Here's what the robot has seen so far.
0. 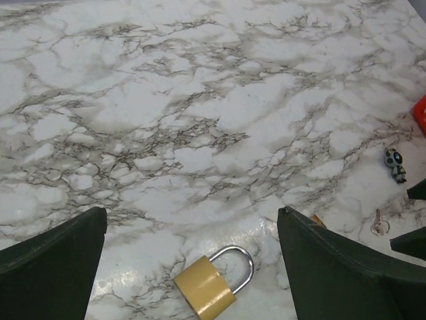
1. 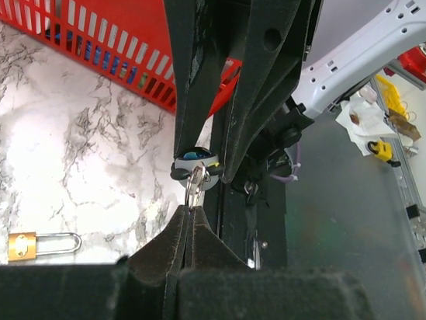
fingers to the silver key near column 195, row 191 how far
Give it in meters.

0.01m

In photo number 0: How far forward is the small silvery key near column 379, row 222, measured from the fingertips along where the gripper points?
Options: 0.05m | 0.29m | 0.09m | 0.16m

0.16m

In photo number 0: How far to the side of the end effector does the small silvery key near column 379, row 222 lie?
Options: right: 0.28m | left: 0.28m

right: 0.28m

